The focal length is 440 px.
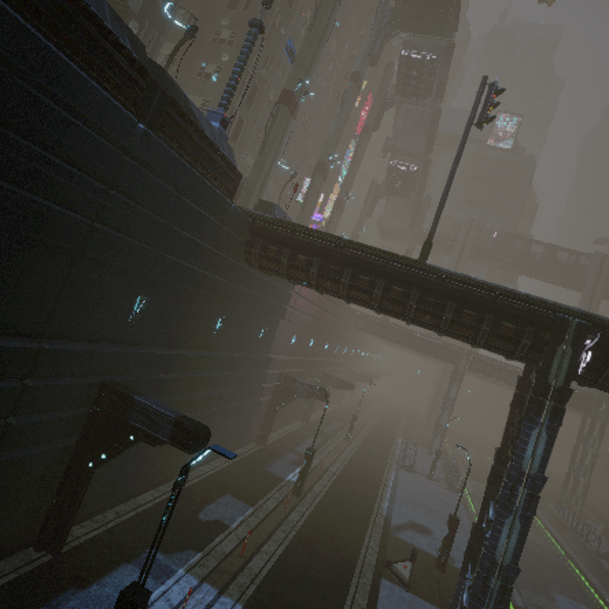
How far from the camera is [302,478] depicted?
2383 centimetres

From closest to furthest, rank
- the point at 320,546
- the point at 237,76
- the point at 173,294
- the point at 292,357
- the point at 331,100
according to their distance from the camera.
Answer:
the point at 173,294 < the point at 237,76 < the point at 320,546 < the point at 292,357 < the point at 331,100

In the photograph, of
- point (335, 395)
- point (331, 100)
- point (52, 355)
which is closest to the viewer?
point (52, 355)

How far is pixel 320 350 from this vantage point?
4094 cm

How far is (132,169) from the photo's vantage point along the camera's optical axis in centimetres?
1113

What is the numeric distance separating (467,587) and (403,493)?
15821mm

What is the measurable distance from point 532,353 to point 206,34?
3203 centimetres

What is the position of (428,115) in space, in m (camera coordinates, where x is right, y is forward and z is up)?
(13.93, 47.73, 21.23)

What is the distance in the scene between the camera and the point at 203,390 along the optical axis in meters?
19.9

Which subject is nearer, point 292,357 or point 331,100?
point 292,357

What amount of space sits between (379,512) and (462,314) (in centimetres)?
1559

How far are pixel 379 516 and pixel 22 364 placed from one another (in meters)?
21.6

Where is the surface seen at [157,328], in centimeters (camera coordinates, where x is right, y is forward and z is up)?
(-508, 1518, -78)

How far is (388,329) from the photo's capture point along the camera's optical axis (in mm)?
51344

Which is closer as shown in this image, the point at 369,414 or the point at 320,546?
the point at 320,546

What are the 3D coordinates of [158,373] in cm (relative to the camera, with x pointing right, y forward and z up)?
(-536, 1631, -248)

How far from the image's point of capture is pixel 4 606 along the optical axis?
35.5ft

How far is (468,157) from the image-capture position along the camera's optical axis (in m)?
76.0

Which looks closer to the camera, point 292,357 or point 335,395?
point 292,357

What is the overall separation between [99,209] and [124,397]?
18.0ft

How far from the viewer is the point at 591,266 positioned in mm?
56275

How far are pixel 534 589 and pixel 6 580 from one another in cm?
2777

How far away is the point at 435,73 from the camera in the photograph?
42607mm
